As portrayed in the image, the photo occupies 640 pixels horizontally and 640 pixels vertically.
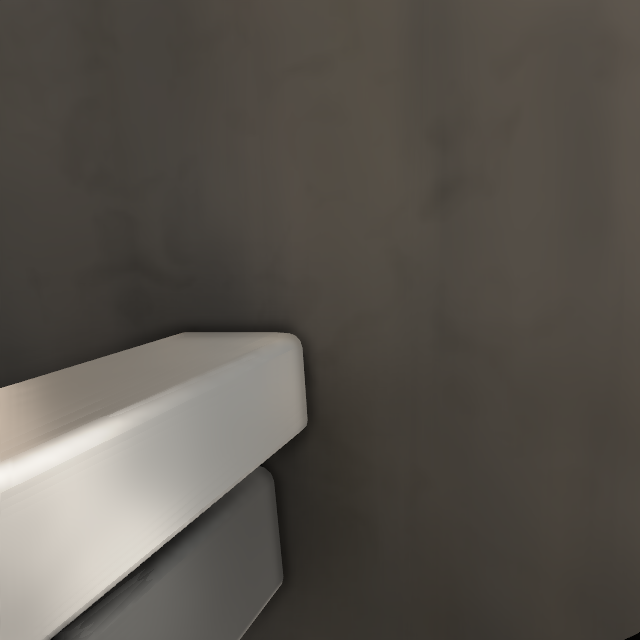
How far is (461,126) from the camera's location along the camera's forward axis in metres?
0.143

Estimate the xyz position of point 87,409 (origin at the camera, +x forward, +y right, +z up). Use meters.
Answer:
(0.118, -0.060, -0.023)

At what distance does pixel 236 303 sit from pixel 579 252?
0.427ft

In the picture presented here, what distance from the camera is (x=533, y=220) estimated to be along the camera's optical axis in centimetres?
13.4

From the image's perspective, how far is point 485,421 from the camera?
0.517 ft

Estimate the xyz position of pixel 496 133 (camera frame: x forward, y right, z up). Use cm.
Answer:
(13.7, 5.3, 5.6)

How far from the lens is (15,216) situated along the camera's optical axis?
0.193 m

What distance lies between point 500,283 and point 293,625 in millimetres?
203

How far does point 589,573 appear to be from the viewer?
0.468ft

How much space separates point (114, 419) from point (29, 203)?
0.129 meters

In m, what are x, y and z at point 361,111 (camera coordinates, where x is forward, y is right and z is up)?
(0.160, 0.015, 0.073)

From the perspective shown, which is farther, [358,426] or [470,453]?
[358,426]

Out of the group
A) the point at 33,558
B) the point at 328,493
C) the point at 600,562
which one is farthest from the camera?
the point at 328,493

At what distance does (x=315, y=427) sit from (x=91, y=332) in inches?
4.33

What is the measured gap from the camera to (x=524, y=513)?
6.07 inches

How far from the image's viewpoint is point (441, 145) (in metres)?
0.149

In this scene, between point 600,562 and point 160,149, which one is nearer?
point 600,562

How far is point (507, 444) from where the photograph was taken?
6.05 inches

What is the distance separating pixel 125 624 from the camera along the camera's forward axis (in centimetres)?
14.2

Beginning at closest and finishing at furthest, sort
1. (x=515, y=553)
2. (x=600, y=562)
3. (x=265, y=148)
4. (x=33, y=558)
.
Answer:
1. (x=33, y=558)
2. (x=600, y=562)
3. (x=515, y=553)
4. (x=265, y=148)

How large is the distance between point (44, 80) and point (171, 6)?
59 mm

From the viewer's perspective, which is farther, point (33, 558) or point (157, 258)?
point (157, 258)

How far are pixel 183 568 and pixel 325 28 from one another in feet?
0.647
